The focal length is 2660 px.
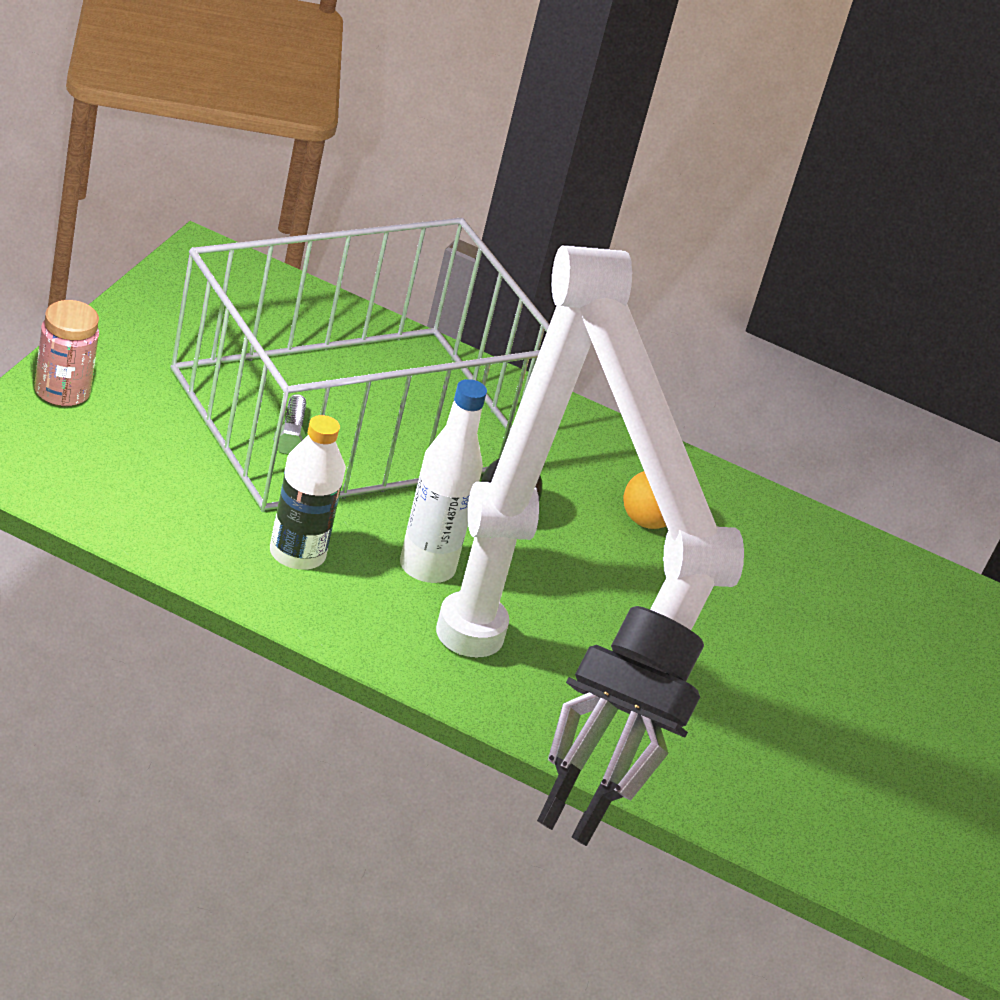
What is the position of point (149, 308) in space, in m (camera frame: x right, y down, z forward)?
(-0.399, -0.218, 3.022)

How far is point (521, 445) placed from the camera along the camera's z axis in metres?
2.50

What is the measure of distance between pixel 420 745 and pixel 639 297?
4.398 ft

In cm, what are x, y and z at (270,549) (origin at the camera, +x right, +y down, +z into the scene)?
(-23.6, 5.1, 273.6)

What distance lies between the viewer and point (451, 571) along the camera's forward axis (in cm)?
275.5

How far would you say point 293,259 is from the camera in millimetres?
4449

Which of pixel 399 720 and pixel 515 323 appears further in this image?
pixel 515 323

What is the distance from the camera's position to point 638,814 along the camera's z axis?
2.55 m

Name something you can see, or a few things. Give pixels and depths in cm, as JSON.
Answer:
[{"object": "bottle", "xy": [309, 498], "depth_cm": 266.6}]

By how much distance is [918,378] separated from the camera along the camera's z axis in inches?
189.85

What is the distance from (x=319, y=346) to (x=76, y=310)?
0.32 metres

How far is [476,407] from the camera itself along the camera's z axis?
2.63 m

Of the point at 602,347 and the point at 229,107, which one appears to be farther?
the point at 229,107

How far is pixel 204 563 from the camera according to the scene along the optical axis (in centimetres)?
270.0

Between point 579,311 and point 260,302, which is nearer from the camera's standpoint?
point 579,311

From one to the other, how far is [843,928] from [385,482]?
70.0cm

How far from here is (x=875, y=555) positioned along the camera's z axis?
2946 mm

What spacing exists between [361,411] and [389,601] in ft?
0.66
